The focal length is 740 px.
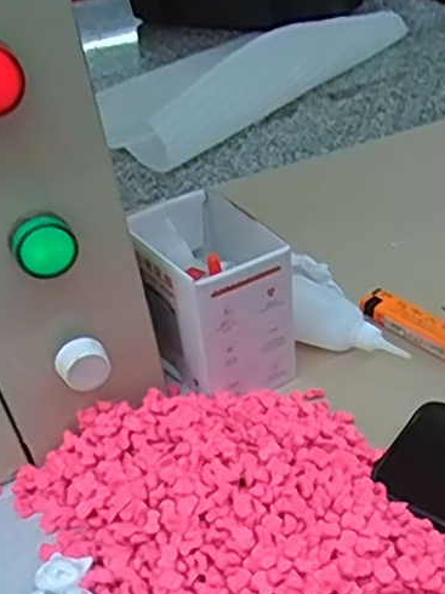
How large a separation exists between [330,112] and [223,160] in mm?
142

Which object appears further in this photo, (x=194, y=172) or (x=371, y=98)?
(x=371, y=98)

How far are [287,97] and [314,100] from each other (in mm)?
29

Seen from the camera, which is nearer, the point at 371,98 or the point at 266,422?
the point at 266,422

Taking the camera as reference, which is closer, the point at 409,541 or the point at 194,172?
the point at 409,541

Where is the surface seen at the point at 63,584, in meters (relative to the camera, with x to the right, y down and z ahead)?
(-0.075, 0.137, 0.349)

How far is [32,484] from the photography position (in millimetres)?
413

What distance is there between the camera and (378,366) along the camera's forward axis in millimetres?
470

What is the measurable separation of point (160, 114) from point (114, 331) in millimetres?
501

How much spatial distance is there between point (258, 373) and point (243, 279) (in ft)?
0.234

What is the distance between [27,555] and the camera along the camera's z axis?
0.381m

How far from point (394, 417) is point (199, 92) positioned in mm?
559

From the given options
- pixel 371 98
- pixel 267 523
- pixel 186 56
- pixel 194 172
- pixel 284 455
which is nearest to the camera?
pixel 267 523

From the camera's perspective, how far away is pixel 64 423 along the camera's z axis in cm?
42.0

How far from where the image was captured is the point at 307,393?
45.4 cm

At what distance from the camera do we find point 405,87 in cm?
82.4

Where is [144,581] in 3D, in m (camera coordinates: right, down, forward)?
(-0.036, 0.132, 0.336)

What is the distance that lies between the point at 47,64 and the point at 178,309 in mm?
149

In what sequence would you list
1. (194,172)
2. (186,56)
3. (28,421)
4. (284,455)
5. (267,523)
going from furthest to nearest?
(186,56) → (194,172) → (28,421) → (284,455) → (267,523)

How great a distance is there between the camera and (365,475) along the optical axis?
0.368 meters

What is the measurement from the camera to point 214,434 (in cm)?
38.0

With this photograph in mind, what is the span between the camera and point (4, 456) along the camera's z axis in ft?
1.379

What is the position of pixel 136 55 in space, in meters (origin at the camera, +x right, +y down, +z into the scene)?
(-0.101, -0.292, 0.968)
